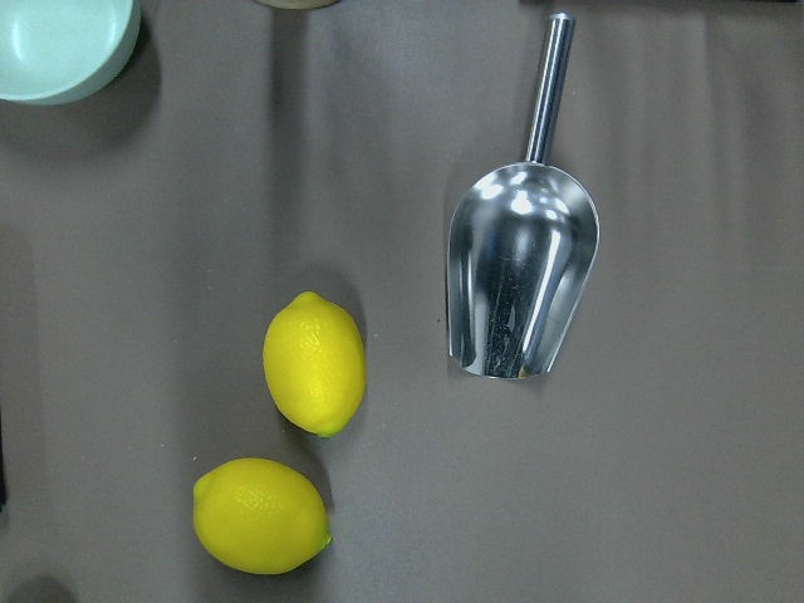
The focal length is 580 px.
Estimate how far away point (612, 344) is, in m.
0.416
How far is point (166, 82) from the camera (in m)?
0.409
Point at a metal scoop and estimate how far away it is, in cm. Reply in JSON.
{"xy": [523, 231], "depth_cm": 37.9}
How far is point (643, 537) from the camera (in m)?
0.416
